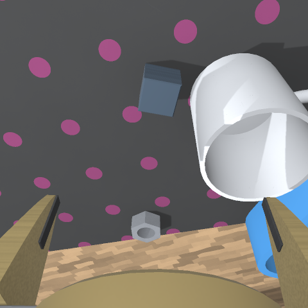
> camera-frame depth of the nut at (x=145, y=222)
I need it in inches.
That's 13.0 inches.
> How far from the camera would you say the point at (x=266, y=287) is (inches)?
It's roughly 17.7 inches from the lens.
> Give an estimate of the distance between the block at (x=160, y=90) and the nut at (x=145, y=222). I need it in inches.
I'd say 6.5 inches.
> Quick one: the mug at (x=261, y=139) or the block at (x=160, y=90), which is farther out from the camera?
The mug sits farther back.
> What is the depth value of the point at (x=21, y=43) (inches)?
8.9 inches, roughly.
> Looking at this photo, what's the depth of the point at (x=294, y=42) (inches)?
Roughly 8.7 inches.
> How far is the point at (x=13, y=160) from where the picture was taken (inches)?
About 11.7 inches from the camera.
